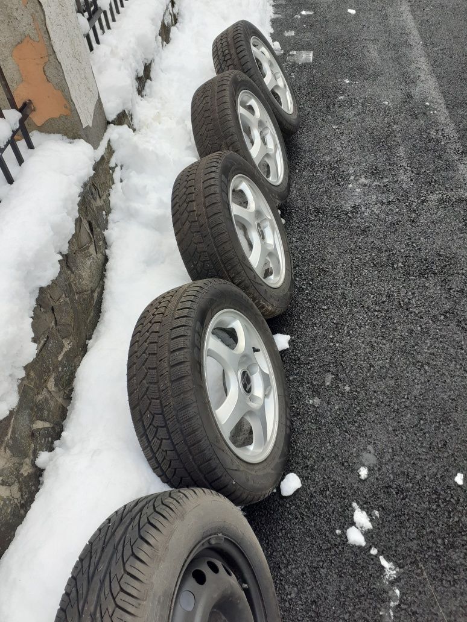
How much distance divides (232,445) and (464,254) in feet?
7.41

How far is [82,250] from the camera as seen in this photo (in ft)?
8.76

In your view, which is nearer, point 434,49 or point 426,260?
point 426,260

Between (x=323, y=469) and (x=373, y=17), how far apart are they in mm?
6024

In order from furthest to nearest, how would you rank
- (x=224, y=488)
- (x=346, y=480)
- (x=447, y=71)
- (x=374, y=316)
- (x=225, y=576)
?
(x=447, y=71)
(x=374, y=316)
(x=346, y=480)
(x=224, y=488)
(x=225, y=576)

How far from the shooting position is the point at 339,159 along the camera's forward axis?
418cm

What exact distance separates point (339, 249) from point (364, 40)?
11.9 ft

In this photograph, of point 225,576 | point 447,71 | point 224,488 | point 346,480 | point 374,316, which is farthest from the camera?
point 447,71

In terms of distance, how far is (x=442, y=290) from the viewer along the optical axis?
3117 millimetres

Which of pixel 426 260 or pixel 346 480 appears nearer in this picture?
pixel 346 480

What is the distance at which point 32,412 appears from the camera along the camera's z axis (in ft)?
6.73

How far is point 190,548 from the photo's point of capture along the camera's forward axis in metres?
1.53

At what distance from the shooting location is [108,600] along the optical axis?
1.36m

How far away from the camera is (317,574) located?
2.09 m

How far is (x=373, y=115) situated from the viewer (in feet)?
15.1

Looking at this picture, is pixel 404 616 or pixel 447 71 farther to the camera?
pixel 447 71

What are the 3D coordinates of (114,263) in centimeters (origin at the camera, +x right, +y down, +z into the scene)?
(-75, -30, 298)

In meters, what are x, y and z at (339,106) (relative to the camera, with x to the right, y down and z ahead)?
(1.07, -2.06, 4.77)

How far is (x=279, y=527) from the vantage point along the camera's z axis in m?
2.23

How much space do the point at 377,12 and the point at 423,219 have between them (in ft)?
13.5

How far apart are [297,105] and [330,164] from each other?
3.29 feet

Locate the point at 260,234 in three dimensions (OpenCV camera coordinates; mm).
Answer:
(177, -508, 3123)

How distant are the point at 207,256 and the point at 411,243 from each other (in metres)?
1.66
